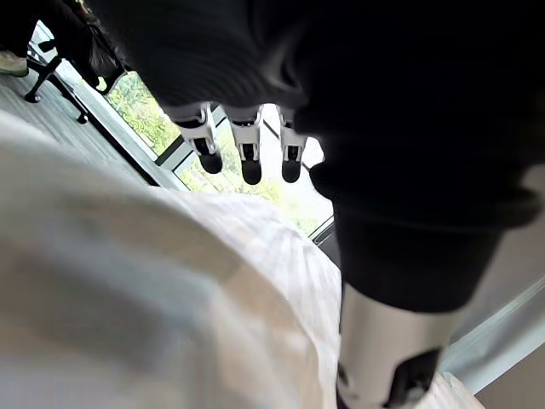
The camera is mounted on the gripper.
**Question:** Could you check if the white sheet seen at (128,280) is closer to the camera than 5 centimetres? Answer in JSON.
**Answer:** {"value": false}

**Question:** how much behind the surface at (204,368) is the surface at (130,204)
I need it in centimeters. Answer in JSON.
**Answer:** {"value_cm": 5.2}

**Question:** What's the camera depth reading for the surface at (296,348)? I need it in centimeters. Answer in JSON.
**Answer:** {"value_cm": 15.3}

**Question:** What's the depth of the surface at (145,397) in this frame? I need it in centimeters. Answer in JSON.
**Answer:** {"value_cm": 7.4}

**Question:** Is the surface at (237,105) in excess of 6 centimetres from the lens? Answer in JSON.
**Answer:** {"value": true}

